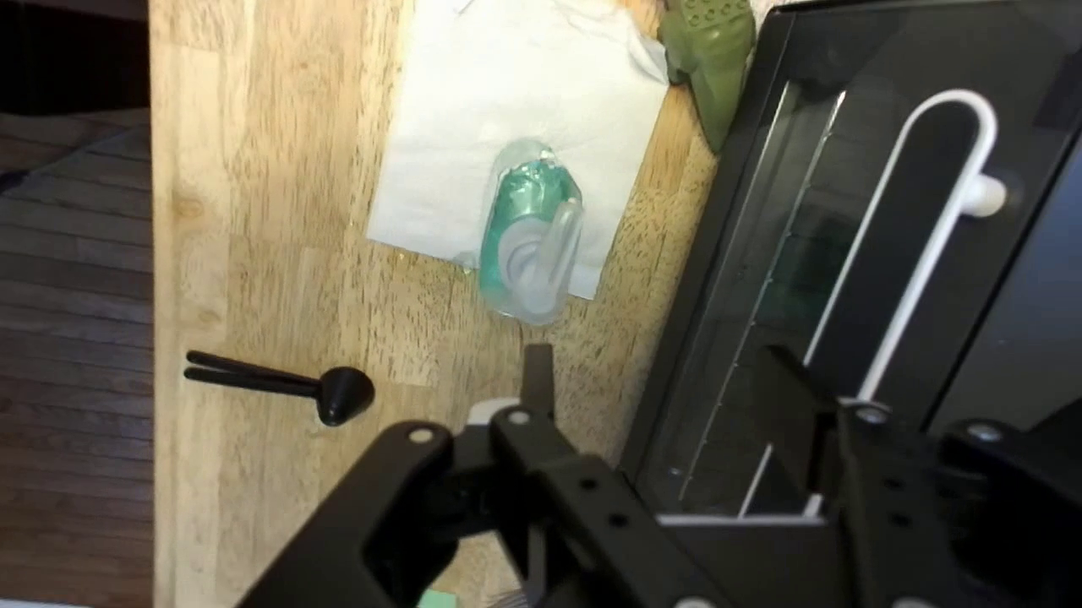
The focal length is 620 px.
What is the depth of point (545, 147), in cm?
35.3
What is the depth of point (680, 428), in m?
0.376
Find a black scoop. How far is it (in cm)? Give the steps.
Location: (346, 393)
Edge pixels: (200, 382), (372, 400)
Size in the image = sqrt((372 - 200)^2 + (400 - 382)^2) = 173 px
True size ≈ 10.8 cm
Distance = focal length * true size / size in the image = 620 * 10.8 / 173 = 38.7 cm
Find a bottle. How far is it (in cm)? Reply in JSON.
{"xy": [525, 246], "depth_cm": 24.4}
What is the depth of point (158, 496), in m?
0.427
